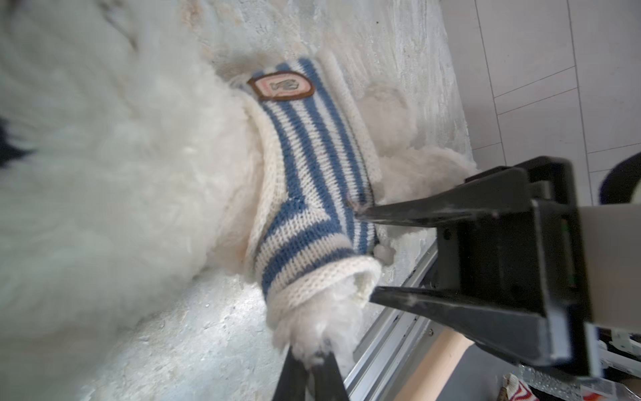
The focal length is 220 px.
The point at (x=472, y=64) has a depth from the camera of 52.1 centimeters.
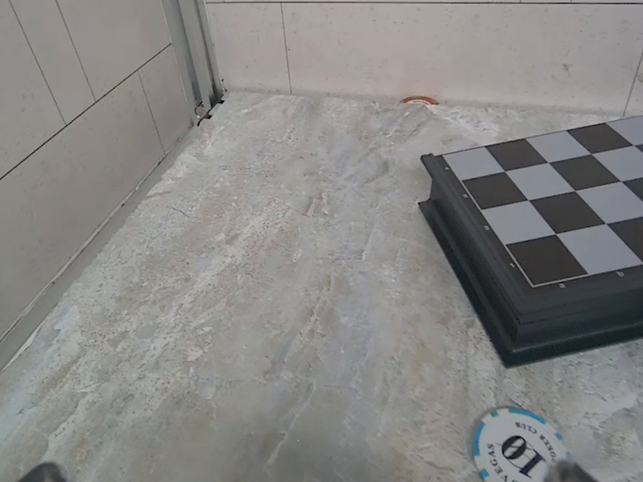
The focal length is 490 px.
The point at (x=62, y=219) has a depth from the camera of 38.5 centimeters.
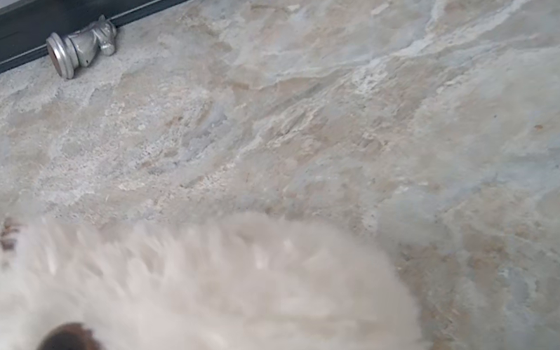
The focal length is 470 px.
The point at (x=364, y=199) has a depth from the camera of 24.9 centimeters.
